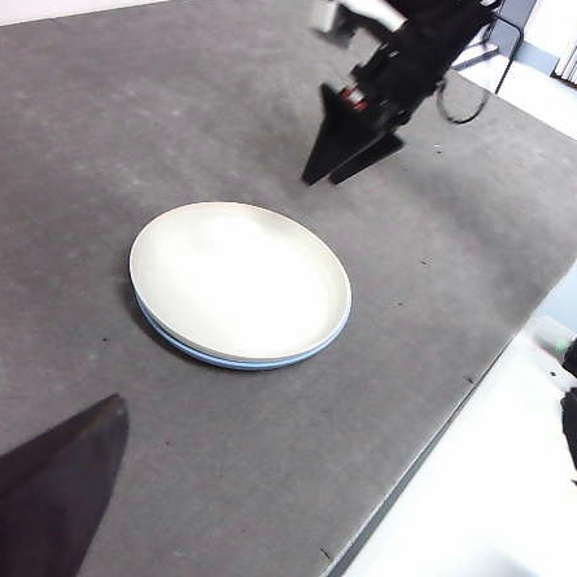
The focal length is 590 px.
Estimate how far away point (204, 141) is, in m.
0.73
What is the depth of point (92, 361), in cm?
47.4
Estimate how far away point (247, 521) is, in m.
0.42
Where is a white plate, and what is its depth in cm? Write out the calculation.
Position in the image: (241, 284)
Edge pixels: (130, 265), (350, 299)
Size in pixels = sqrt((350 - 130)**2 + (299 - 265)**2) = 223 px
Actual size ~ 20.1 cm
Distance = focal length * actual size / size in pixels = 590 * 20.1 / 223 = 53.2 cm
